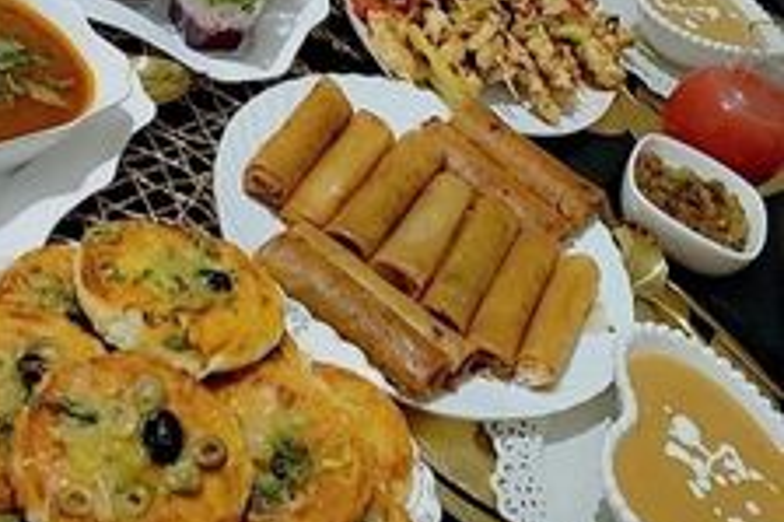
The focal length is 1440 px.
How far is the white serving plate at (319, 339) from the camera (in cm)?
115.5
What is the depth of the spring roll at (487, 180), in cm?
128.5
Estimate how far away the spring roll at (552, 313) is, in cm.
115.2
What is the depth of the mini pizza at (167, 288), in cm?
92.8
